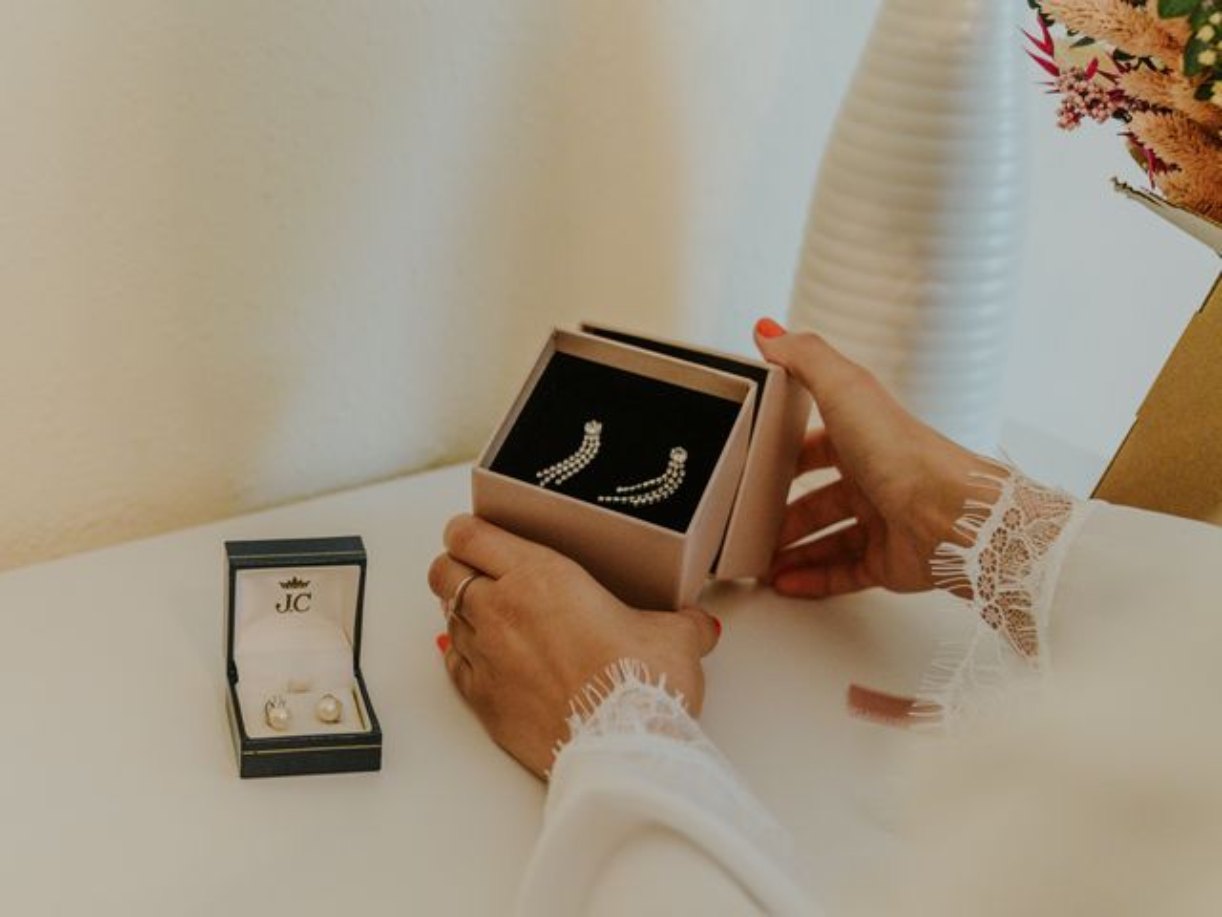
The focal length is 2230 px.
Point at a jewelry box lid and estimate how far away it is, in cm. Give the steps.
Location: (294, 587)
Edge pixels: (226, 593), (363, 581)
Size in the image = sqrt((363 - 226)**2 + (593 - 581)**2) = 138 px
True size ~ 4.8 cm
Distance from the camera = focal length * true size / size in the image = 2230 * 4.8 / 138 = 77.6 cm
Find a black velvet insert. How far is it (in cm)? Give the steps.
Location: (623, 434)
Edge pixels: (518, 419), (722, 447)
Size in the image = sqrt((722 - 518)**2 + (447 - 419)**2) = 206 px
True size ~ 7.7 cm
Distance from the camera = focal length * true size / size in the image = 2230 * 7.7 / 206 = 83.4 cm
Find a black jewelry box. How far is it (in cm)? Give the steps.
Location: (298, 658)
Edge pixels: (287, 539), (308, 772)
Size in the image = sqrt((308 - 287)**2 + (772 - 539)**2) = 234 px
True size ~ 8.1 cm
Distance from the camera = focal length * true size / size in the image = 2230 * 8.1 / 234 = 77.2 cm
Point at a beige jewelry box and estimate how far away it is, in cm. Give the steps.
Location: (636, 436)
Edge pixels: (484, 451), (793, 470)
Size in the image = sqrt((793 - 484)**2 + (470 - 451)**2) = 310 px
True size ~ 11.6 cm
Distance from the camera = focal length * true size / size in the image = 2230 * 11.6 / 310 = 83.4 cm
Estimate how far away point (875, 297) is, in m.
0.960
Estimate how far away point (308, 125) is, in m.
0.886
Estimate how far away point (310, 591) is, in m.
0.778
